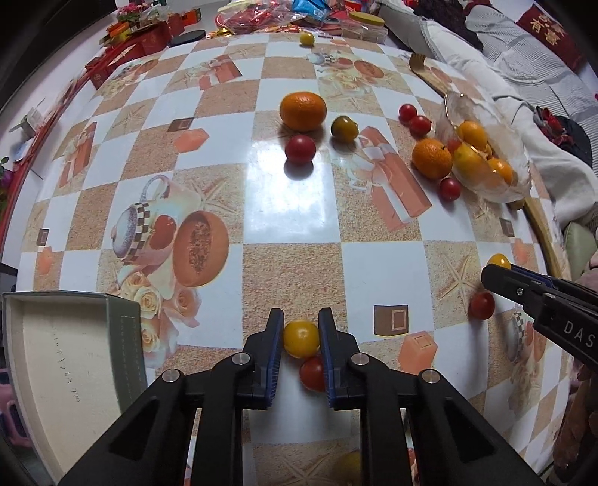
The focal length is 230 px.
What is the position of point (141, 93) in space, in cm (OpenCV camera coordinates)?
(-21.2, -21.5, 19.4)

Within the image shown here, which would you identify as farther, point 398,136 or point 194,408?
point 398,136

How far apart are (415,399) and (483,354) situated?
0.132m

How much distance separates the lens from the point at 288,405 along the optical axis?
4.65 inches

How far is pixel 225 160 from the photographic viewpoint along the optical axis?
0.163 metres

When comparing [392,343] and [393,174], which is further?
[393,174]

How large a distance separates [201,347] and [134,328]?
0.149 feet

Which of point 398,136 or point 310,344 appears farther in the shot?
point 398,136

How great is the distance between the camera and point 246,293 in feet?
0.447

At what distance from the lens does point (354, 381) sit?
0.071 m

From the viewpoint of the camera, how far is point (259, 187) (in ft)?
0.517

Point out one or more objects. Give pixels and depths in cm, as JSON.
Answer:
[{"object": "dark red tomato", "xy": [300, 148], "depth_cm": 15.0}, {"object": "small round yellow tomato", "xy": [301, 337], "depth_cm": 11.1}, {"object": "small red cherry tomato", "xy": [312, 373], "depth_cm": 11.0}, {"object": "smoother orange mandarin", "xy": [303, 111], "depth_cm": 15.2}, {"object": "glossy checkered tablecloth", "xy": [292, 209], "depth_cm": 15.4}, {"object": "olive-yellow tomato", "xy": [344, 128], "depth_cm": 16.0}]

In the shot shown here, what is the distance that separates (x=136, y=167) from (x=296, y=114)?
148mm

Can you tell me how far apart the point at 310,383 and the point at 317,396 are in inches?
0.85

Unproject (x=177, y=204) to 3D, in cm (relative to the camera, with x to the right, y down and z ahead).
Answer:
(-9.1, -3.7, 15.0)

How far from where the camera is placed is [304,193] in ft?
0.520

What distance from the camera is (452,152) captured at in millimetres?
155

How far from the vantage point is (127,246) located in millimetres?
139
